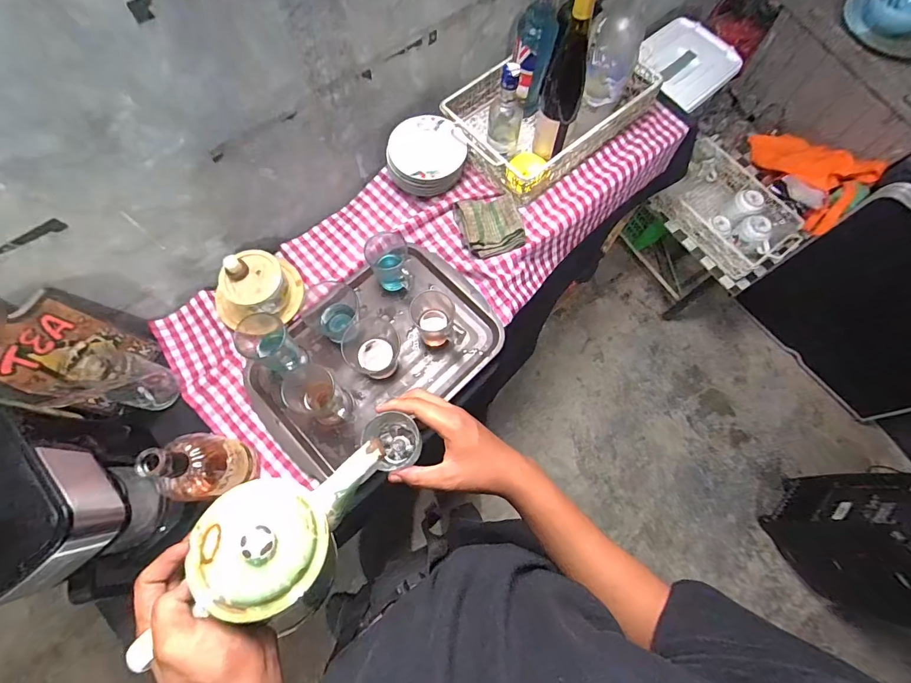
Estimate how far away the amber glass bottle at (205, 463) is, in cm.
58.7
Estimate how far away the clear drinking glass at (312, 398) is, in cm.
68.1
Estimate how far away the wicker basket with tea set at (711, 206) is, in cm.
118.0
